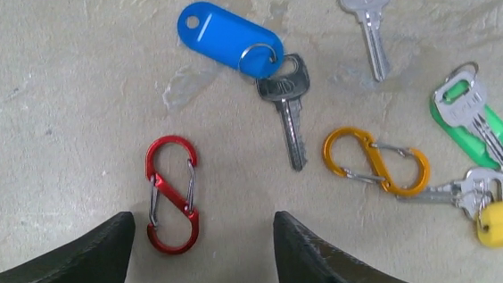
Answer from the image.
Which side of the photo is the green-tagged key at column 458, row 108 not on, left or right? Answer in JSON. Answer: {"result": "left"}
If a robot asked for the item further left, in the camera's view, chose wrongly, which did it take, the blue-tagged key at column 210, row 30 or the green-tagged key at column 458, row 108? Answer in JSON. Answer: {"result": "the green-tagged key"}
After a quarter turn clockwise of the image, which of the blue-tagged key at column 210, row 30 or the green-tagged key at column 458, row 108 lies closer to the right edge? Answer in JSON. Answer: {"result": "the blue-tagged key"}
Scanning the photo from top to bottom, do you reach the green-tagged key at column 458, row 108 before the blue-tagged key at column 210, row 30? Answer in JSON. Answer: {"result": "no"}
